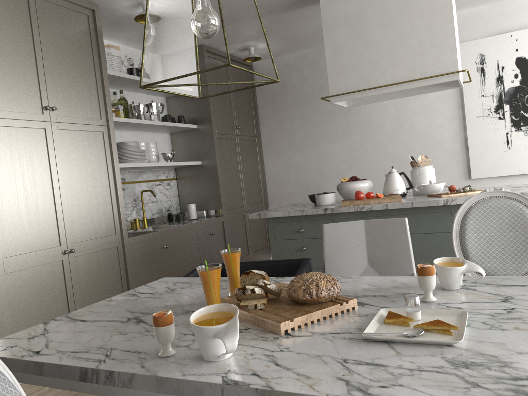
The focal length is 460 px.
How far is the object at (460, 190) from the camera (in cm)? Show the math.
Edge pixels: (448, 189), (472, 188)
Real span ≈ 16.2 cm
Span in the image = √((472 - 448)² + (189 - 188)²) = 24 px
Distance = focal length · real span / span in the image = 460 · 16.2 / 24 = 310.5 cm
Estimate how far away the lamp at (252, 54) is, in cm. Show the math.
Edge pixels: (243, 59), (261, 59)
Real span ≈ 19.0 cm
Span in the image = 261 - 243 = 18 px
Distance = focal length · real span / span in the image = 460 · 19.0 / 18 = 485.6 cm
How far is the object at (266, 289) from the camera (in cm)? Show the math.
Edge pixels: (256, 281), (280, 294)
Real span ≈ 8.0 cm
Span in the image = √((280 - 256)² + (294 - 281)²) = 27 px
Distance = focal length · real span / span in the image = 460 · 8.0 / 27 = 136.3 cm
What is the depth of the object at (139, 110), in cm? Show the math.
Edge pixels: (132, 111), (148, 111)
Real span ≈ 13.7 cm
Span in the image = 148 - 132 = 16 px
Distance = focal length · real span / span in the image = 460 · 13.7 / 16 = 393.9 cm
